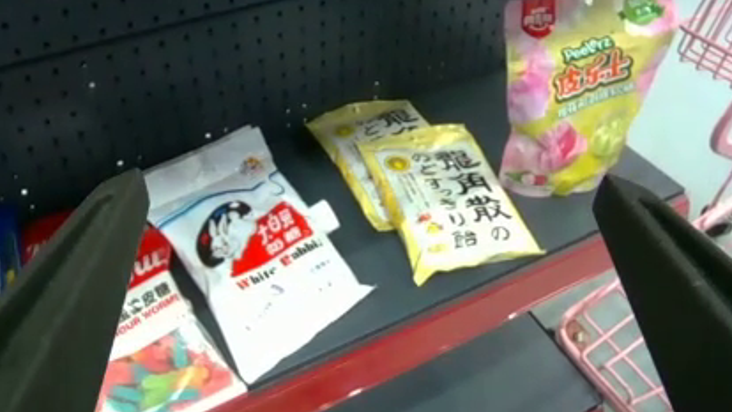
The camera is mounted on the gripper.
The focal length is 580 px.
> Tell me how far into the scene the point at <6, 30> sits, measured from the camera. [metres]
Its depth is about 0.470 m.
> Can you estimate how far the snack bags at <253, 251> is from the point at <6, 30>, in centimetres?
Estimated: 28.1 cm.
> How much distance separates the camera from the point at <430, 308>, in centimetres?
About 52.9 cm from the camera.
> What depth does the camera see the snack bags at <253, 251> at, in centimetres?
It's 51.0 cm away.
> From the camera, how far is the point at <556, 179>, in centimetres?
Estimated at 61.6 cm.
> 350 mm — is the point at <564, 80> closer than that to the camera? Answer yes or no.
no
